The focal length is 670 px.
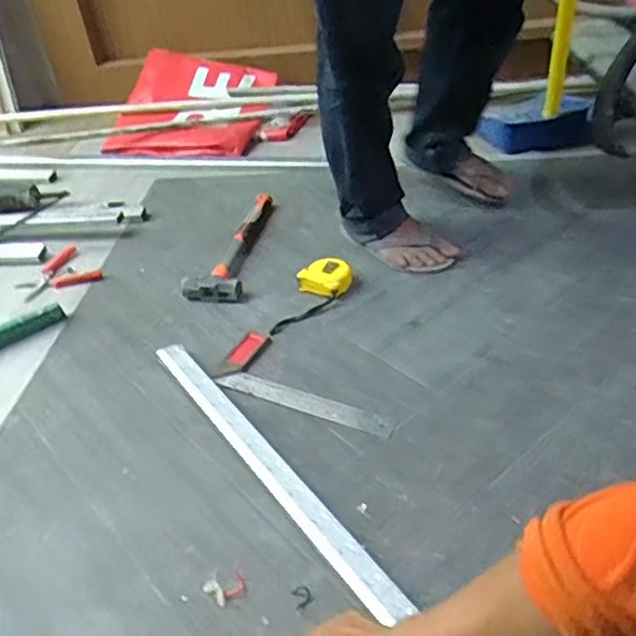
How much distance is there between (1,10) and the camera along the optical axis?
1.913 meters

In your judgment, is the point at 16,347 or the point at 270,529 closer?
the point at 270,529

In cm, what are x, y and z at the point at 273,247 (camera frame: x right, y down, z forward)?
(-8.7, -13.8, 131.1)

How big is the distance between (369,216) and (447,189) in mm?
202

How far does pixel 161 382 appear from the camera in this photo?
1.022 m

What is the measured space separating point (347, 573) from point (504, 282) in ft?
1.889

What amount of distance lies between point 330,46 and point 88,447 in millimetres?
678

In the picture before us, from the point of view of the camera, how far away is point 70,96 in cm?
196.9

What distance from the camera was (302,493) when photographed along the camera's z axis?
814 mm

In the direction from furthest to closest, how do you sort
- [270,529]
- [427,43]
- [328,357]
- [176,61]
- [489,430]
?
[176,61], [427,43], [328,357], [489,430], [270,529]

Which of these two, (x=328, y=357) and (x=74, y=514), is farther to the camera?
(x=328, y=357)

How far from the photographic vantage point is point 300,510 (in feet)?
2.589

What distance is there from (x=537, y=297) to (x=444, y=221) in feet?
0.841

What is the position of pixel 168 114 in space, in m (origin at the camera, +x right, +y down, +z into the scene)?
(-0.380, -0.516, 1.697)

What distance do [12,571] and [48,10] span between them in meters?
1.622

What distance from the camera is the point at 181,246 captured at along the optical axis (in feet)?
4.412

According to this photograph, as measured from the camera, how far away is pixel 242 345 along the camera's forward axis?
1067 millimetres

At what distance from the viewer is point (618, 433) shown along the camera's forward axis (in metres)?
0.859

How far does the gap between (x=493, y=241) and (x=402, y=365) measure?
36.4 cm

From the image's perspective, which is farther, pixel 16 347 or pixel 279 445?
pixel 16 347

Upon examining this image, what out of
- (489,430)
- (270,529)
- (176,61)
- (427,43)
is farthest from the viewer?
(176,61)

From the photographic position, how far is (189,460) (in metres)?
0.904

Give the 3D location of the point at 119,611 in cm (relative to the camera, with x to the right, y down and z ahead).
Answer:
(-21.9, 32.5, 74.1)
